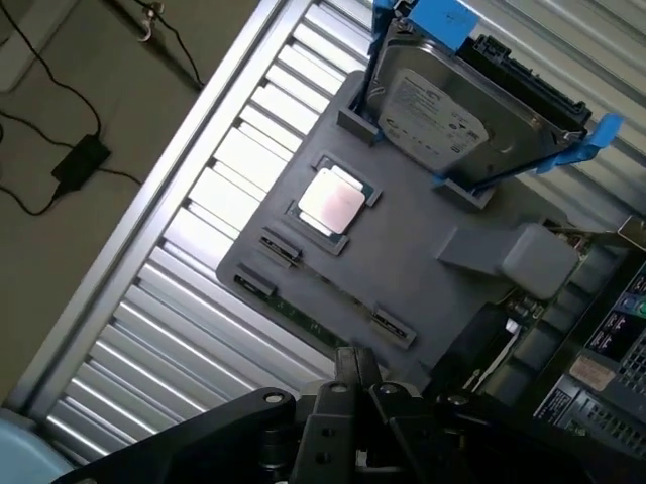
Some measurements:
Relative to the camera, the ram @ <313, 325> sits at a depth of 31.9 centimeters.
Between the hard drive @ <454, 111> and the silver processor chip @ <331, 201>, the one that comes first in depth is the hard drive.
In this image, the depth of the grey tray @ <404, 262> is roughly 32.3 centimeters.
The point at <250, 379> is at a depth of 33.8 centimeters.
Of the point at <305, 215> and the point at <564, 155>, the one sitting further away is the point at <305, 215>.
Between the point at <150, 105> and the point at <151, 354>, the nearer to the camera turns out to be the point at <151, 354>.
